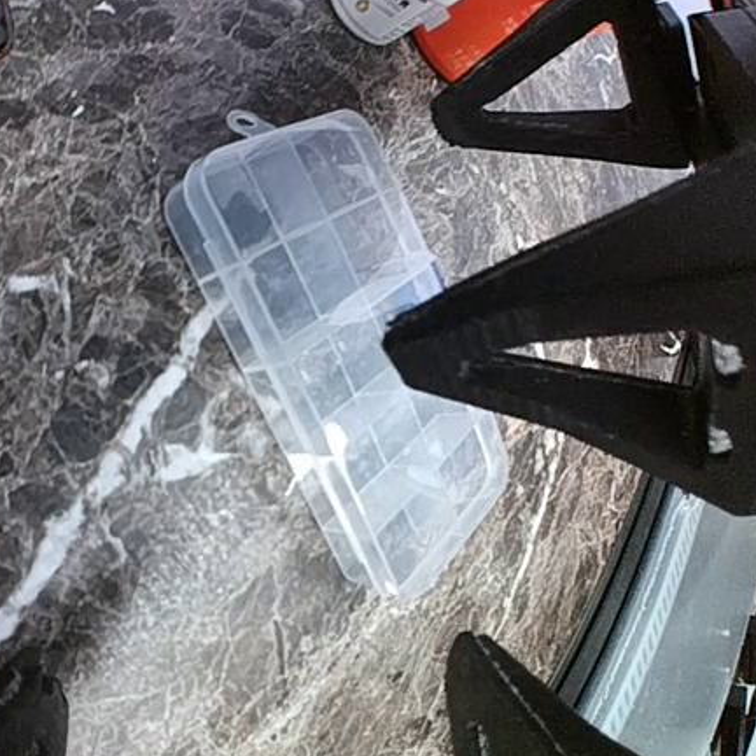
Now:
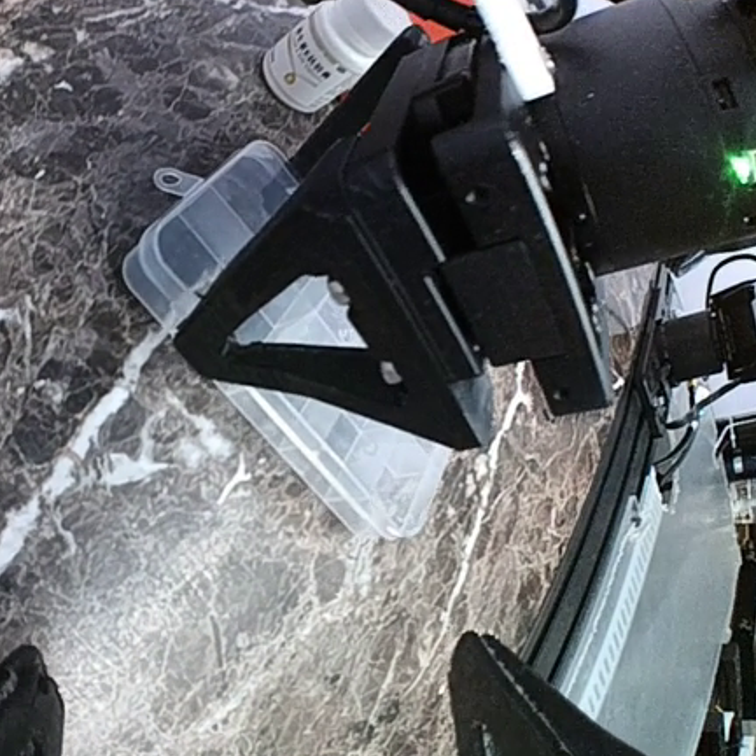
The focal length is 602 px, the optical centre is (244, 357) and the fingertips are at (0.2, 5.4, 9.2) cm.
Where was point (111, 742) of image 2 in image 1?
out of view
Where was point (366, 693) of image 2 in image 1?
[427, 689]
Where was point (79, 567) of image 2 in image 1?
[130, 578]
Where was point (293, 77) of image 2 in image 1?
[365, 5]
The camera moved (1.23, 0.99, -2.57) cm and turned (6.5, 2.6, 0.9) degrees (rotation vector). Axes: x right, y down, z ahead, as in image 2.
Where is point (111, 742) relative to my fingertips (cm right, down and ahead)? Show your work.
In image 1: out of view, so can't triangulate
Estimated depth: about 13.9 cm
Right of the camera: about -3.6 cm
Down from the camera: about 10.6 cm
From the fingertips = (right, down, depth) - fingertips = (-3.6, 10.6, 13.9) - (0.2, 5.4, 9.2) = (-3.8, 5.2, 4.7) cm
Is that point where the fingertips would close? no
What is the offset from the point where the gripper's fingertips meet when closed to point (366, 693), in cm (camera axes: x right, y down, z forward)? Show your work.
In image 1: (427, 689)
Lens distortion: large, but it has little effect on this depth
With the camera's turn undone = (427, 689) rotated by (-6.5, -2.6, -0.9) degrees = (416, 776)
Parallax in y = 776 - 693 = 83 px
Pixels from centre = 776 - 357 = 419 px
Depth = (focal length * move down - pixels from centre * move ahead) / parallax = (602 * 0.99 - 419 * (-2.57)) / 83 = (595.98 - (-1076.83)) / 83 = 1672.81 / 83 = 20.2 cm
Right of the camera: about 4.7 cm
Down from the camera: about 12.8 cm
From the fingertips = (right, down, depth) - fingertips = (4.7, 12.8, 20.2) - (0.2, 5.4, 9.2) = (4.5, 7.4, 11.0) cm
Is that point where the fingertips would close? no
